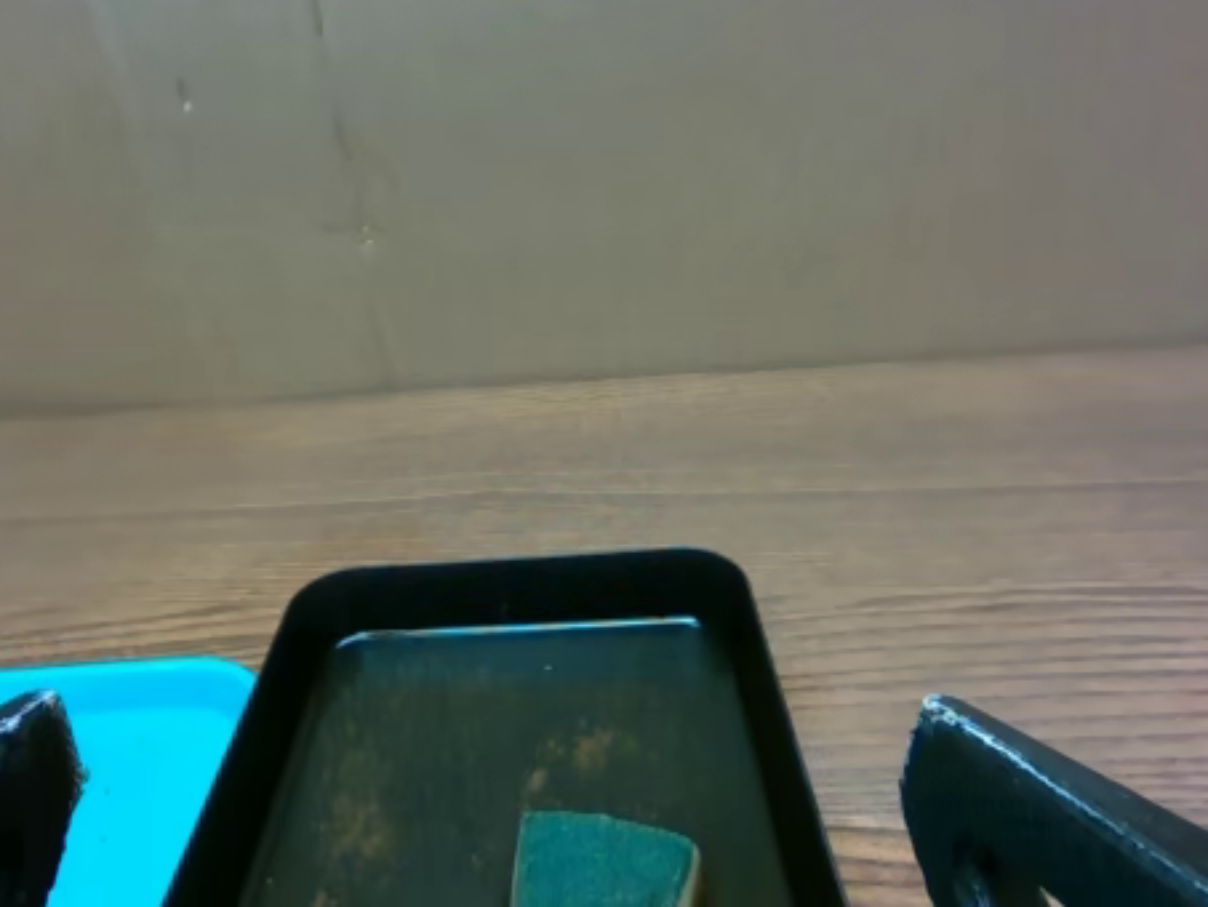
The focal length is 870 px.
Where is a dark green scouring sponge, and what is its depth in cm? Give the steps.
Pixel: (596, 862)
Edge pixels: (516, 858), (697, 858)
Apparent span = 697 - 516 = 181 px
True span ≈ 5.2 cm
Distance from the camera = focal length * true span / apparent span = 870 * 5.2 / 181 = 25.0 cm
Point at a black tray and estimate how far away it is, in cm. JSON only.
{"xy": [484, 692], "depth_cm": 35.3}
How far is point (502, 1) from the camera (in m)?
0.52
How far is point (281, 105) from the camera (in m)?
0.57
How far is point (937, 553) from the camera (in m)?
0.41
